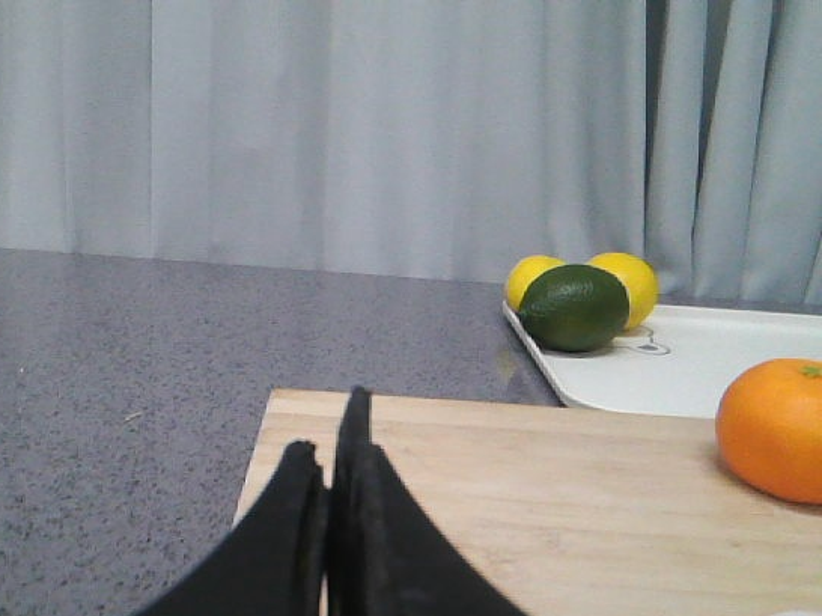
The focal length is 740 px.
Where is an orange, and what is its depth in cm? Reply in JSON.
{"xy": [770, 410], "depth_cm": 33.5}
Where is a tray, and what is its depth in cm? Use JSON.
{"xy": [673, 365], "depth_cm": 56.1}
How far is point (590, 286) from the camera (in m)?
0.547
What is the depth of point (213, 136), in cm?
75.2
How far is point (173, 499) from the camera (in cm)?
33.9
